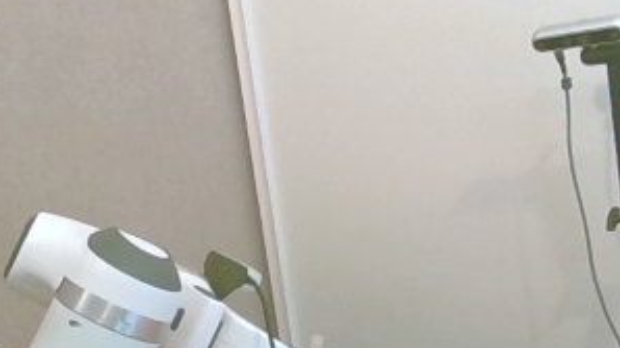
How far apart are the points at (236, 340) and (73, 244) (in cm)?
16.5
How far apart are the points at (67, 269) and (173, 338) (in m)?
0.13
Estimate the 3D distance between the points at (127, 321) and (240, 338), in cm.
12.2
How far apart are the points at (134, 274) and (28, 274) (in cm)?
11.3
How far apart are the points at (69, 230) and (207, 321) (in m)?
0.14
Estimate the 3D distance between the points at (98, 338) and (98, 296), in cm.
3.3
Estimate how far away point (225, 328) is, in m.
0.74
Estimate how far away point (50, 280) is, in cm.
67.4
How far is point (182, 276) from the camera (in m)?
0.78
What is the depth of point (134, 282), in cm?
64.7
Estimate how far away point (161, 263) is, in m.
0.67
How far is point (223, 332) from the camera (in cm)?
73.9
